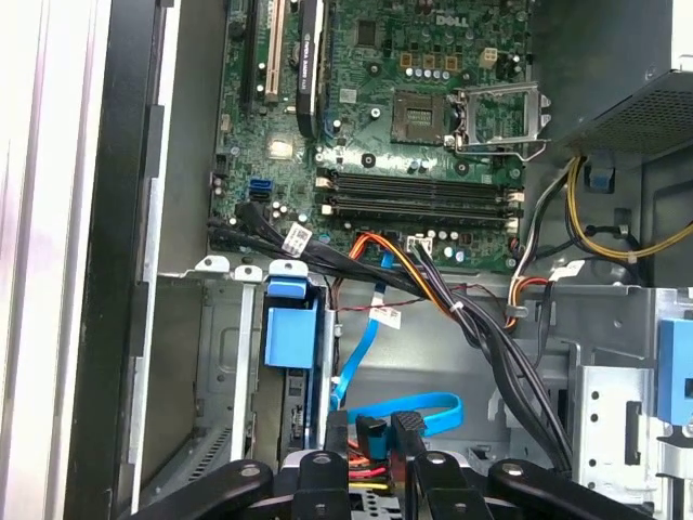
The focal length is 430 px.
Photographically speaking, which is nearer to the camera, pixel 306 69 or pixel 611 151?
pixel 306 69

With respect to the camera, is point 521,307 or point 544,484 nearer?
point 544,484

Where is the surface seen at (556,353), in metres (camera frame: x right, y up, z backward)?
(0.170, -0.070, -0.344)

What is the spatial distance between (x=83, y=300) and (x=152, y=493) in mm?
111

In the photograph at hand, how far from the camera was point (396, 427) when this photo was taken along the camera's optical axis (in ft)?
0.46

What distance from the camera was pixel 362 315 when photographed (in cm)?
34.7

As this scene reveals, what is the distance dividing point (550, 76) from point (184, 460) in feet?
1.23

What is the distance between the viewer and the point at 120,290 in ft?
0.57

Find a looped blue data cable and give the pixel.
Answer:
[427, 408]

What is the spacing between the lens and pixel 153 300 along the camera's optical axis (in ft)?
0.60

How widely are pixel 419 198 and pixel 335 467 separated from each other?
257 mm

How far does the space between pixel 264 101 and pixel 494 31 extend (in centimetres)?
19.6

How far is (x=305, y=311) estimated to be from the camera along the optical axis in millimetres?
195

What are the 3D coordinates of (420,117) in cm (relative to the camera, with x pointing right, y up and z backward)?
(6.1, 11.9, -34.3)

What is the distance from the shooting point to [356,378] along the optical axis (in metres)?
0.35

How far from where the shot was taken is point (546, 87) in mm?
329

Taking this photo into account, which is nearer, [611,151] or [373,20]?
[611,151]

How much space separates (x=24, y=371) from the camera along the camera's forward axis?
34.0cm
